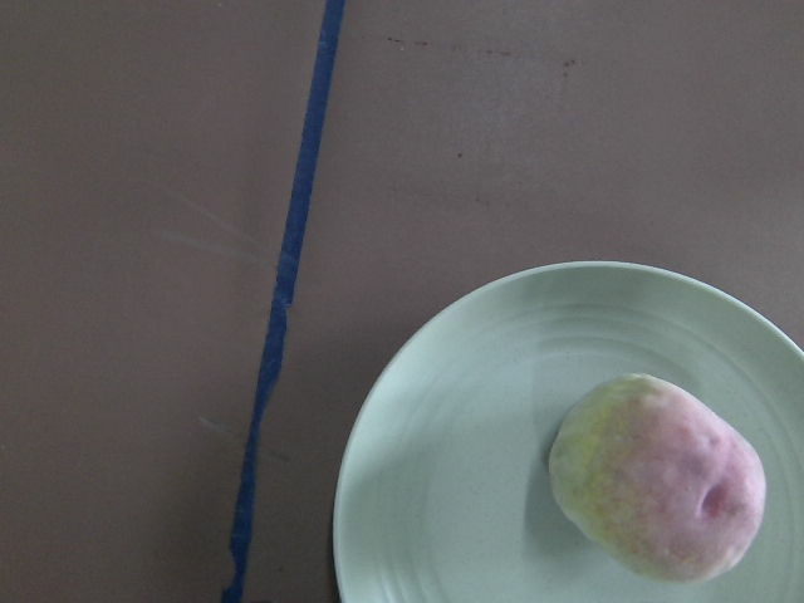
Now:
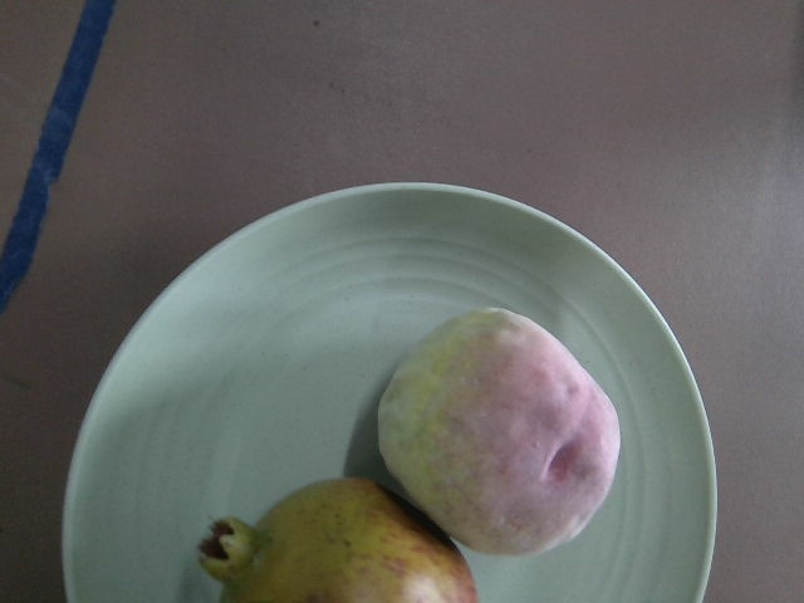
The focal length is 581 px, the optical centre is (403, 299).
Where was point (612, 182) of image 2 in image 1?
[736, 239]
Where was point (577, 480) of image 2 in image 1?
[728, 516]
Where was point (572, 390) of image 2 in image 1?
[713, 441]
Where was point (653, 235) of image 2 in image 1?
[785, 281]
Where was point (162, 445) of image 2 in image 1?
[387, 498]
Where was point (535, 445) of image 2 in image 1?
[687, 488]
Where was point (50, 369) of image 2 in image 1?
[301, 445]
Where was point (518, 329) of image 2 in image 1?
[660, 393]
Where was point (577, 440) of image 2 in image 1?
[723, 483]
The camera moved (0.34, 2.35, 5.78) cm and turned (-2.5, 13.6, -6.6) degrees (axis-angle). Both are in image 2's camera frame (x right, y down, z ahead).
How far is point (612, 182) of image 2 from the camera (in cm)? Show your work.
Match in image 1: (736, 239)
Lens distortion: small
Corrected for the turn = (736, 239) rotated by (2.5, -13.6, 6.6) degrees = (579, 248)
Parallax in y = 248 − 182 = 66 px
Pixels from centre = 248 − 299 = -51 px
Depth = (focal length × move down − pixels from centre × move ahead) / parallax = (581 × 2.35 − (-51) × 5.78) / 66 = (1365.35 − (-294.78)) / 66 = 1660.13 / 66 = 25.2 cm
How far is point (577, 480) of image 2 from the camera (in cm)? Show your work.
Match in image 1: (728, 516)
Lens distortion: small
Corrected for the turn = (728, 516) rotated by (2.5, -13.6, 6.6) degrees = (540, 494)
Parallax in x = 540 − 577 = -37 px
Pixels from centre = 540 − 403 = 137 px
Depth = (focal length × move right − pixels from centre × move ahead) / parallax = (581 × 0.34 − 137 × 5.78) / (-37) = (197.54 − 791.86) / (-37) = -594.32 / (-37) = 16.1 cm
